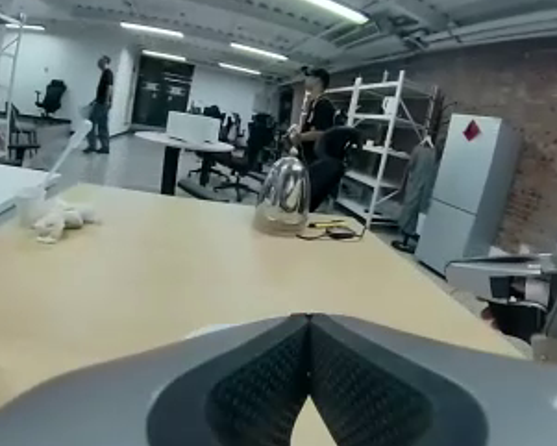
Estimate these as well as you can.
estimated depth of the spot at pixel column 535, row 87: 1.818 m
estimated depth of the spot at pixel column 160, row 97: 4.724 m
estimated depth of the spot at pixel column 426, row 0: 2.308 m
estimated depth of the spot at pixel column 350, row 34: 3.483 m
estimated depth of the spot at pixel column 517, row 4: 1.708 m
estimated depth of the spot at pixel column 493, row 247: 2.352 m
